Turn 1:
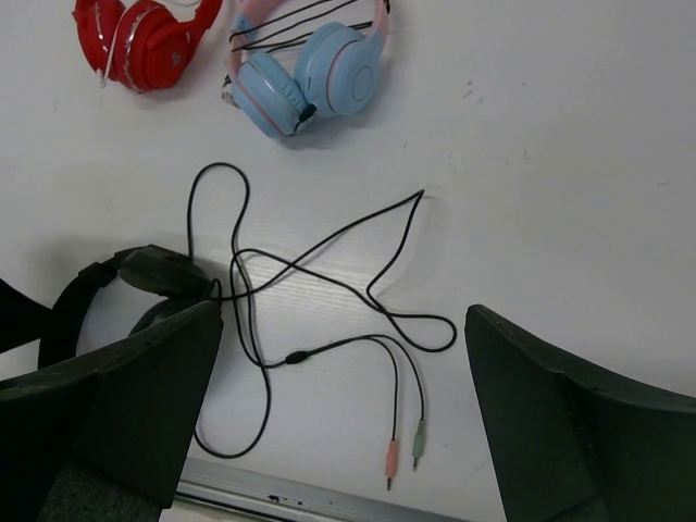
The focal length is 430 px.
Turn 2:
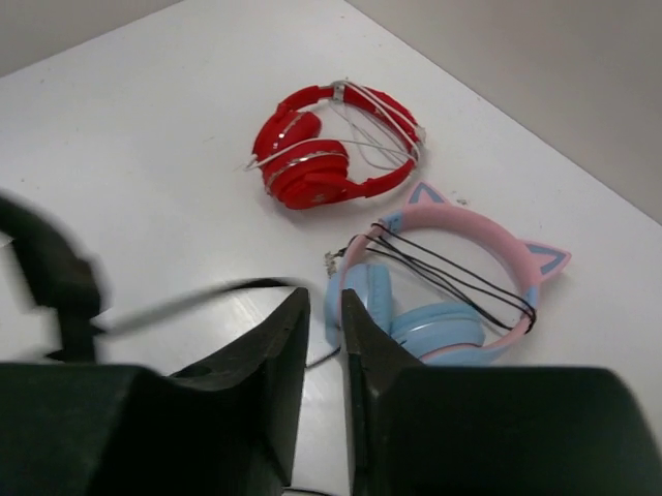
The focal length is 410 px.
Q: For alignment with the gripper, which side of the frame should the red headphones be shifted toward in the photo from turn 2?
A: right
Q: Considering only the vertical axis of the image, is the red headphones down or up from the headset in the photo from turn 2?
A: up
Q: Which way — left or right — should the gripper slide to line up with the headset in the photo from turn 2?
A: right
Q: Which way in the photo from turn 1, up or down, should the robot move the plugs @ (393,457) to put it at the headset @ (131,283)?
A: up
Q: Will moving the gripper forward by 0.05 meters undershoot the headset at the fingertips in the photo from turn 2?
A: yes
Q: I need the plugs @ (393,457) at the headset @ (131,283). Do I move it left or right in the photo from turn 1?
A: left
